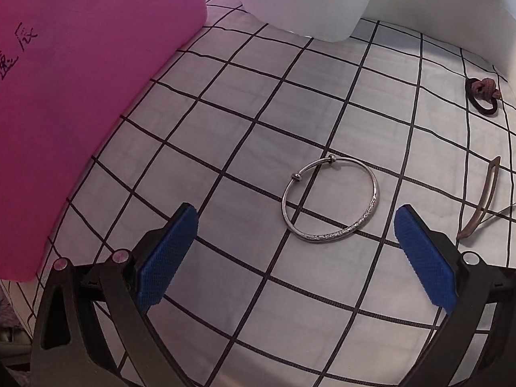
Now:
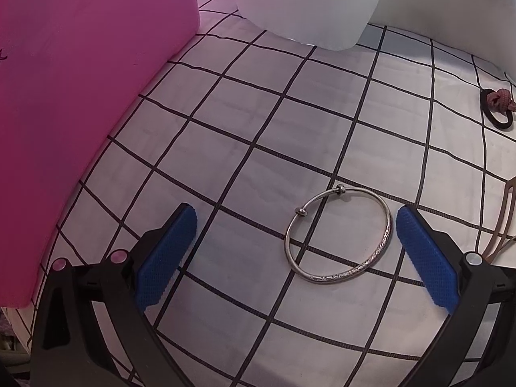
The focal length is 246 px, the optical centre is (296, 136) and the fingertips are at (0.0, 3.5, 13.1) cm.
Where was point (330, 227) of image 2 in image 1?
[322, 192]
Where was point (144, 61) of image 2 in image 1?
[156, 49]
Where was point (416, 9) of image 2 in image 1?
[406, 5]
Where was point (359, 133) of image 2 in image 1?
[350, 113]
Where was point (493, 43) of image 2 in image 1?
[481, 38]
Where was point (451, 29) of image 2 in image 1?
[440, 24]
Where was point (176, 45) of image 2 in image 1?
[185, 35]
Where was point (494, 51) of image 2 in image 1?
[482, 44]
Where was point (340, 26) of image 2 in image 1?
[335, 21]
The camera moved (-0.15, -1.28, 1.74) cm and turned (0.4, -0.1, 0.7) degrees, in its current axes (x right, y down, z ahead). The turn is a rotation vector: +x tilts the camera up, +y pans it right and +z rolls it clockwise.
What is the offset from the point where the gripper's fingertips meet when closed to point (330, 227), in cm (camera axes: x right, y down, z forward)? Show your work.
Same point in image 1: (322, 192)
Lens distortion: too large to triangulate
Depth by eye: about 11.1 cm
Right of the camera: about 1.6 cm
Down from the camera: about 4.4 cm
From the fingertips = (right, down, depth) - fingertips = (1.6, 4.4, 11.1) - (0.0, 3.5, 13.1) = (1.6, 0.9, -2.0) cm
Between the fingers? yes
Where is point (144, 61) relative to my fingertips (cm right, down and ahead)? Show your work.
Same point in image 1: (156, 49)
Lens distortion: too large to triangulate
Depth by eye: about 14.2 cm
Right of the camera: about -10.6 cm
Down from the camera: about -5.2 cm
From the fingertips = (right, down, depth) - fingertips = (-10.6, -5.2, 14.2) - (0.0, 3.5, 13.1) = (-10.6, -8.7, 1.1) cm
Between the fingers? no
